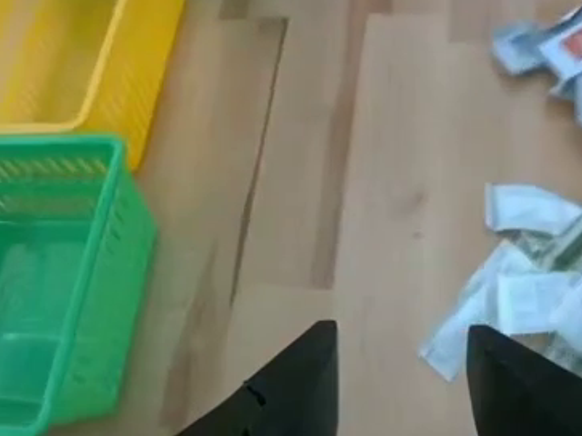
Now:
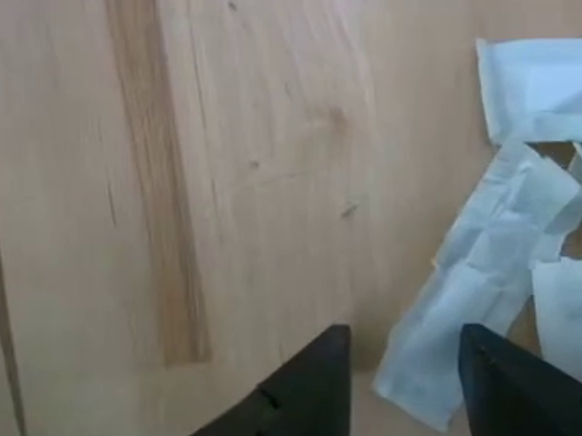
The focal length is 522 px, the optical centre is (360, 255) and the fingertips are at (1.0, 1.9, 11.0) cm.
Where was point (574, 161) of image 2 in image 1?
[521, 238]
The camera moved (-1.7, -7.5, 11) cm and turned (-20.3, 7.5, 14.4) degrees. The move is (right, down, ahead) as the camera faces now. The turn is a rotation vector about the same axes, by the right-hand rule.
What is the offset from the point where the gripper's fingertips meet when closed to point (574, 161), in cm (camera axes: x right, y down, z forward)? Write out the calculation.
Same point in image 1: (521, 238)
Lens distortion: small
With the camera's turn undone = (521, 238) rotated by (20.3, -7.5, -14.4) degrees = (426, 13)
Disparity in x = 426 - 574 = -148 px
Pixels from centre = 426 - 360 = 66 px
Depth = (focal length × move right - pixels from centre × move ahead) / disparity = (522 × (-1.7) - 66 × 11) / (-148) = (-887.4 - 726) / (-148) = -1613.4 / (-148) = 10.9 cm
Right of the camera = (x - centre x) × depth / focal length = (574 - 360) × 10.9 / 522 = 4.5 cm
Down from the camera = (y - centre y) × depth / focal length = (161 - 255) × 10.9 / 522 = -2.0 cm
Offset = (right, down, depth) - fingertips = (4.5, -2.0, 10.9) - (1.0, 1.9, 11.0) = (3.5, -3.9, -0.1) cm
Between the fingers? no
